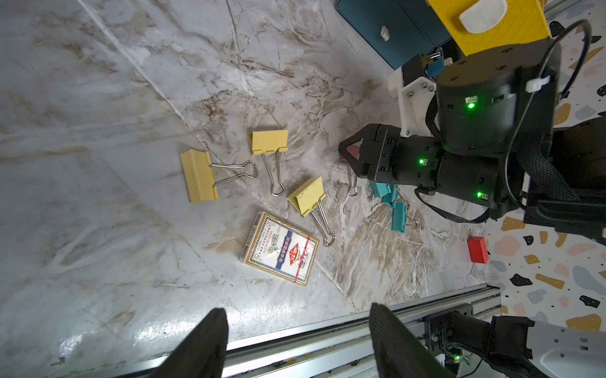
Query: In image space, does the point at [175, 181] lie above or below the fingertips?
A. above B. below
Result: A
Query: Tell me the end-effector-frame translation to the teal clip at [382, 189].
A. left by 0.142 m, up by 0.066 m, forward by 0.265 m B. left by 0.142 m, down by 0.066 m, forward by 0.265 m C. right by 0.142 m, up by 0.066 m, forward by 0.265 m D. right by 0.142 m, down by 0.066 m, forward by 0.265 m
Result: D
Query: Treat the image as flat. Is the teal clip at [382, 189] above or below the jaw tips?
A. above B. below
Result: A
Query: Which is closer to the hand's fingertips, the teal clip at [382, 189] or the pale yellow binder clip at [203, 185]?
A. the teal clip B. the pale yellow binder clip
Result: B
